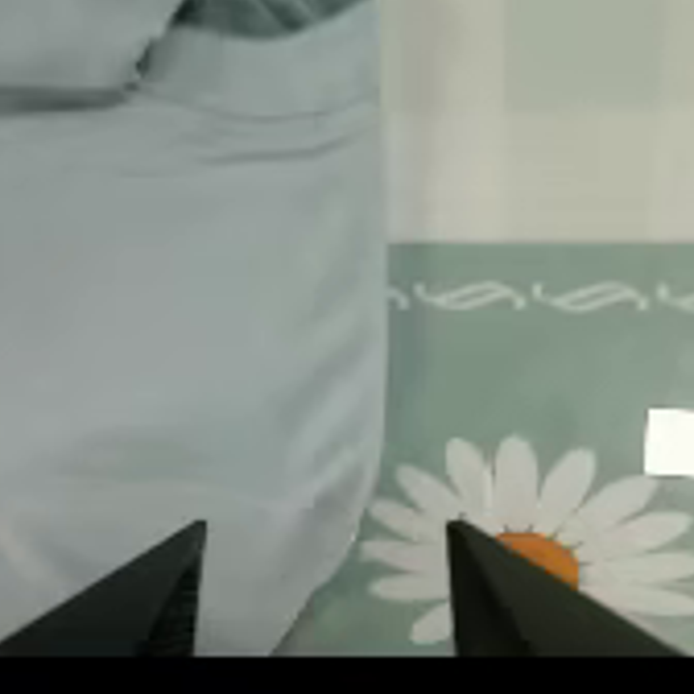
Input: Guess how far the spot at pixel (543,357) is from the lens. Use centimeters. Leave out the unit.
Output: 30.7
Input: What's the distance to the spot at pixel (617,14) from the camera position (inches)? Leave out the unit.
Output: 9.9
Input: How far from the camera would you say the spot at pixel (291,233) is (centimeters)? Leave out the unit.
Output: 29.9
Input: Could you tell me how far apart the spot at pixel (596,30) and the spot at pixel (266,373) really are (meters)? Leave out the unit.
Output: 0.152
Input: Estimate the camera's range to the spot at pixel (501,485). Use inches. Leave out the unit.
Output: 13.2
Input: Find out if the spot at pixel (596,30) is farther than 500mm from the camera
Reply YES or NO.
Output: NO
